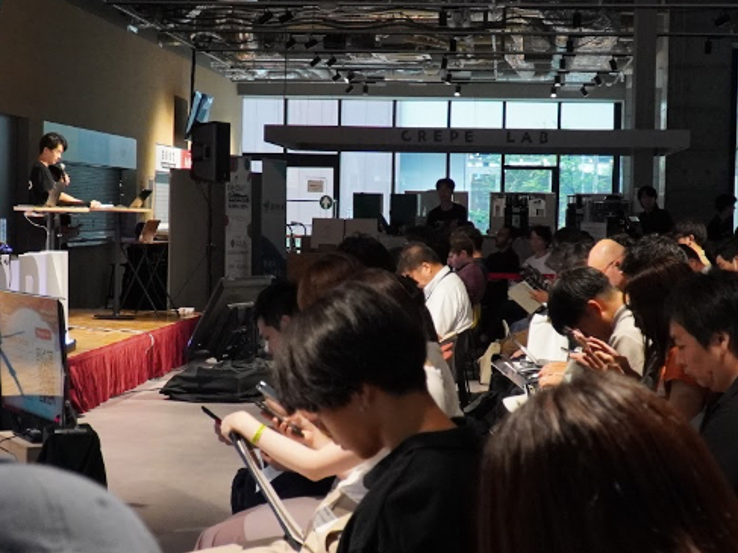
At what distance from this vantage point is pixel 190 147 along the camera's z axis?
14.2 m

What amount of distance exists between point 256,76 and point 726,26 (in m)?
11.4

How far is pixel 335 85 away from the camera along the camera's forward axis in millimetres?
29757

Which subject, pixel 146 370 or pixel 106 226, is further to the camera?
pixel 106 226

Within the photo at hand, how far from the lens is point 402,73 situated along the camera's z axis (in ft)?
89.6

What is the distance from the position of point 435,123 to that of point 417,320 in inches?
1059

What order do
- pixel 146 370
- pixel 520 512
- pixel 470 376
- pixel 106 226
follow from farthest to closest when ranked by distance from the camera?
pixel 106 226 > pixel 146 370 > pixel 470 376 > pixel 520 512

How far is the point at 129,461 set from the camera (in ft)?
27.4

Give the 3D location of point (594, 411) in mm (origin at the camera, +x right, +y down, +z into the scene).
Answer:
(210, 126, 1442)

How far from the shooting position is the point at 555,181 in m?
25.8

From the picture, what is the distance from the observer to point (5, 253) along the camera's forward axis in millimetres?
8001

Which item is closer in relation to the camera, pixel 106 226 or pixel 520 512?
pixel 520 512

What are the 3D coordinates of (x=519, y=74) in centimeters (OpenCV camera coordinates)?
(271, -365, 2810)

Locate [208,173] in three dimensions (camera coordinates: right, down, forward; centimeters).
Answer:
(-147, -94, 1413)

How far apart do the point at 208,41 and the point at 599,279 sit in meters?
17.6

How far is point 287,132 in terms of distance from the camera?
1687 cm

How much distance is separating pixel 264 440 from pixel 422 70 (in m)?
23.3

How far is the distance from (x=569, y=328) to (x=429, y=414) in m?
3.35

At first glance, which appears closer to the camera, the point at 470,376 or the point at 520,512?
the point at 520,512

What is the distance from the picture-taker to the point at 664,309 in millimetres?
4222

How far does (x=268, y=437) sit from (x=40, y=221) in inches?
410

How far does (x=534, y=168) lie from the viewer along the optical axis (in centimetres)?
2756

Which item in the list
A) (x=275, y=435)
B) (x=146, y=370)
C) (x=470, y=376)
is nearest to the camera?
(x=275, y=435)
